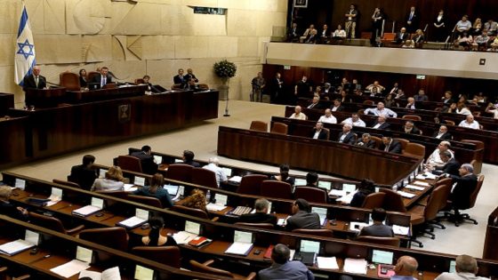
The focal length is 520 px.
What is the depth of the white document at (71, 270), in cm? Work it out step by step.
Edges: (49, 270), (89, 265)
Physical size ~ 37.7 cm
Apparent size = sqrt((89 - 49)**2 + (270 - 265)**2) = 40 px
Distance from the camera = focal length * physical size / apparent size = 520 * 37.7 / 40 = 490.1 cm
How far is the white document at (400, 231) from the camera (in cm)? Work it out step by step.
Edges: (391, 228), (410, 231)
Physical size ~ 23.6 cm
Apparent size = sqrt((410 - 391)**2 + (231 - 228)**2) = 19 px
Distance from the camera = focal length * physical size / apparent size = 520 * 23.6 / 19 = 645.9 cm
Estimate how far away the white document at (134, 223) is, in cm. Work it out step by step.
Edges: (117, 224), (146, 219)
Physical size ~ 35.8 cm
Apparent size = sqrt((146 - 117)**2 + (224 - 219)**2) = 29 px
Distance from the camera = focal length * physical size / apparent size = 520 * 35.8 / 29 = 641.9 cm
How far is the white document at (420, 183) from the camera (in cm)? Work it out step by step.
Edges: (413, 182), (429, 185)
Physical size ~ 27.9 cm
Apparent size = sqrt((429 - 413)**2 + (185 - 182)**2) = 16 px
Distance from the camera = focal length * physical size / apparent size = 520 * 27.9 / 16 = 906.8 cm
